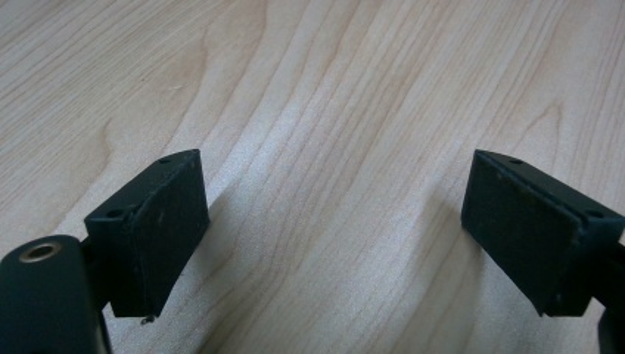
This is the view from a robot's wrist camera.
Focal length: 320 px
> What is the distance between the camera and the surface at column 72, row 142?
roughly 4.3 inches
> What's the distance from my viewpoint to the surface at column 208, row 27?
roughly 5.2 inches
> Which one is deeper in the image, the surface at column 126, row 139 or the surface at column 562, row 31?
the surface at column 562, row 31
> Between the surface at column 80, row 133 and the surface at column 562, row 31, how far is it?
roughly 7.6 inches
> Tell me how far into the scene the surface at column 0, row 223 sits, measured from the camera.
roughly 3.9 inches
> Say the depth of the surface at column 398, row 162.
roughly 4.2 inches
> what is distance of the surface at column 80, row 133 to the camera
roughly 4.4 inches
